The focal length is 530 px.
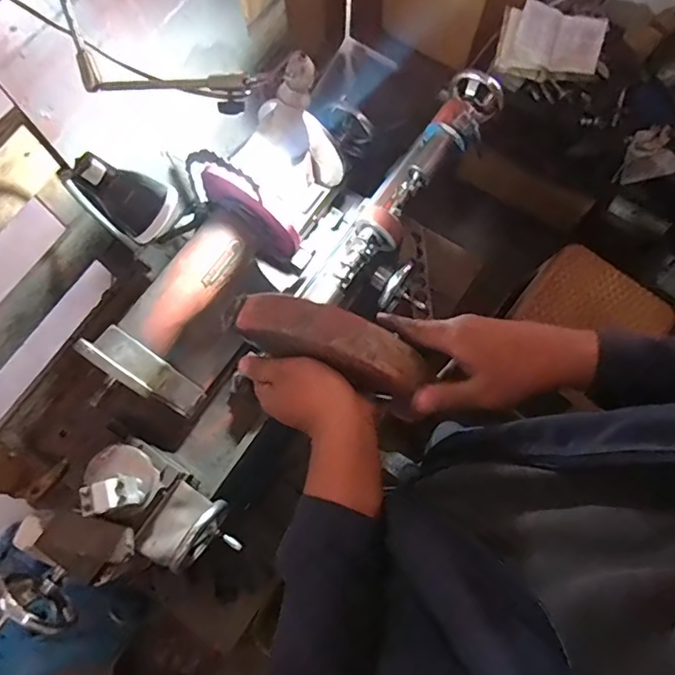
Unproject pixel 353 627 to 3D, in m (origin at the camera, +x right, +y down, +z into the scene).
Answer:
(0.012, 0.215, 0.384)

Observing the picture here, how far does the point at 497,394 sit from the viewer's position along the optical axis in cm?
41.7

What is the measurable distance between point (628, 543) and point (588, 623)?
0.05 metres

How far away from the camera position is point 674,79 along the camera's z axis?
3.941ft

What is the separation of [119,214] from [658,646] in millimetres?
682

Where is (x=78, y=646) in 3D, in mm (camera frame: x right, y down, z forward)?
(-646, 772, 1298)

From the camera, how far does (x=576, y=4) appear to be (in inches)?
51.08

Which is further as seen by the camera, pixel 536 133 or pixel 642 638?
pixel 536 133

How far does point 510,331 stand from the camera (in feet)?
1.42

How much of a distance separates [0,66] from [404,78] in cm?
163.7

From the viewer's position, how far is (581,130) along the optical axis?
132.8 cm

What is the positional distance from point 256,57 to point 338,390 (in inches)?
38.06

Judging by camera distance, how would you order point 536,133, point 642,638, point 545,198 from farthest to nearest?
point 545,198 → point 536,133 → point 642,638

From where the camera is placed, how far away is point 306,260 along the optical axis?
1085 millimetres

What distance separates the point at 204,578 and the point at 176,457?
448 millimetres

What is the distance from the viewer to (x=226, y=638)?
4.274ft

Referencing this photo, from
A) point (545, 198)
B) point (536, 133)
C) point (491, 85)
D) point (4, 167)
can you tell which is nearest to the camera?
point (4, 167)

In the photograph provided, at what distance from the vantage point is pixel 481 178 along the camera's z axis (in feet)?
5.21

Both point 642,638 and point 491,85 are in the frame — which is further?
point 491,85

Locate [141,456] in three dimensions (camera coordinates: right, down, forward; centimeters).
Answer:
(-32.0, 19.4, 85.5)

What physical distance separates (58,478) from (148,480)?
0.779 ft

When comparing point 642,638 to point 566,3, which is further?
point 566,3

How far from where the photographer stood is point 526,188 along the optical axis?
5.077 ft
